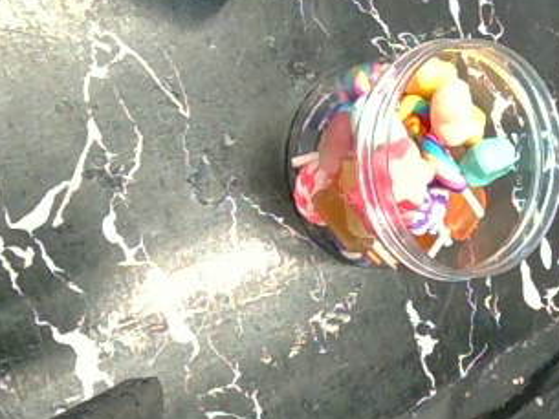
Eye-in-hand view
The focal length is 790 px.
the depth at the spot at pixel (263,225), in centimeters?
I'd estimate 30.1 centimeters.
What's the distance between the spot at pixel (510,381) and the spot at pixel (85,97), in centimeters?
About 22.3 centimeters, straight-line.
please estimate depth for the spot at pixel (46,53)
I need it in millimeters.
270 millimeters.
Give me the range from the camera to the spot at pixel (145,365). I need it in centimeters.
Somewhere near 28.2 centimeters.
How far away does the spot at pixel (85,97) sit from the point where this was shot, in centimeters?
Its depth is about 27.4 centimeters.
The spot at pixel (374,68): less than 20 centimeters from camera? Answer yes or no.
no
